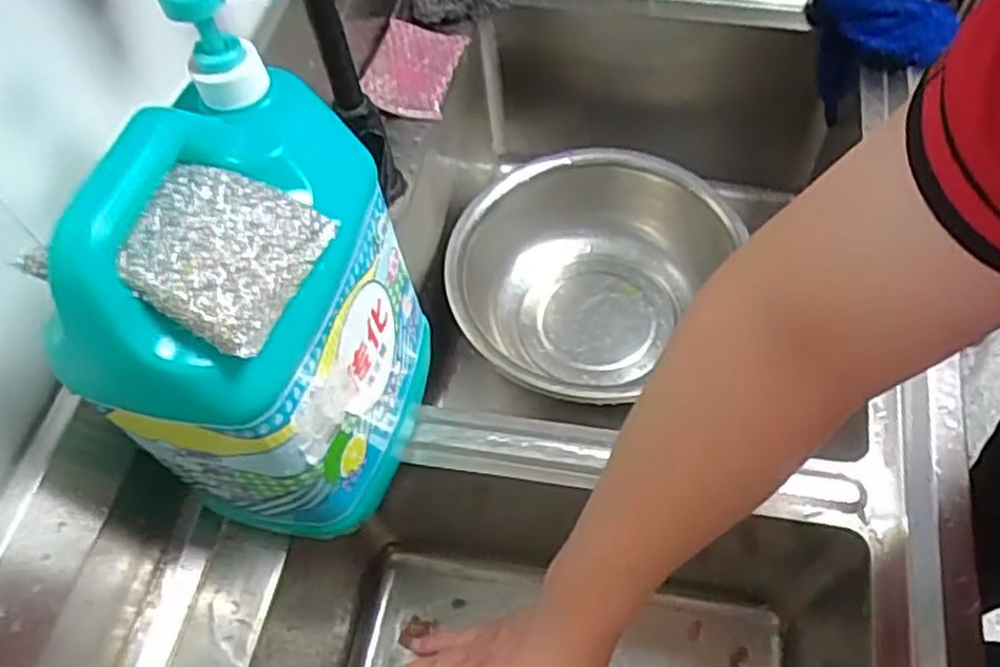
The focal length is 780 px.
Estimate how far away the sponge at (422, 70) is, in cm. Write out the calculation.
Edges: (427, 28), (394, 117)
Physical size ≈ 9.7 cm
Size in pixels = √((427 − 394)² + (117 − 28)²) = 95 px
Distance = focal length × physical size ÷ size in pixels = 780 × 9.7 ÷ 95 = 79.6 cm
